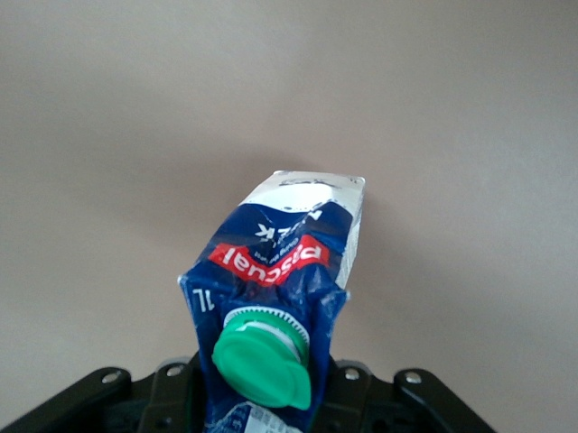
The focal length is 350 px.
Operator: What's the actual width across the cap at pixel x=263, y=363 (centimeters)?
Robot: 3.1 centimeters
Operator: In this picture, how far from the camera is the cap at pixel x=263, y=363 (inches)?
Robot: 4.2 inches
